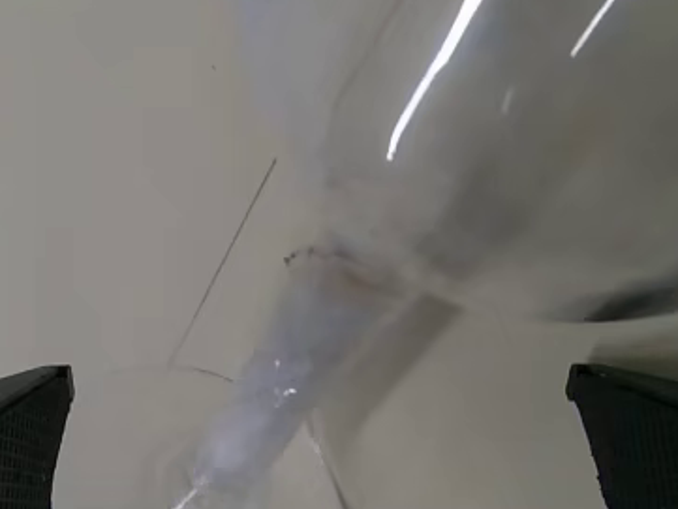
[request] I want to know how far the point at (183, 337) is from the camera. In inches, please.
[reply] around 9.1 inches
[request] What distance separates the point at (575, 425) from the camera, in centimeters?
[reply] around 10.9 centimeters
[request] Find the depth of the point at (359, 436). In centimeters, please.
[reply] around 15.8 centimeters
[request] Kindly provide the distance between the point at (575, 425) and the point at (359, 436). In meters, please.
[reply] around 0.059 meters
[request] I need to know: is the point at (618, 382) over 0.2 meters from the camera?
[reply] no
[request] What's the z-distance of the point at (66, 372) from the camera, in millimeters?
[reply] around 98 millimeters
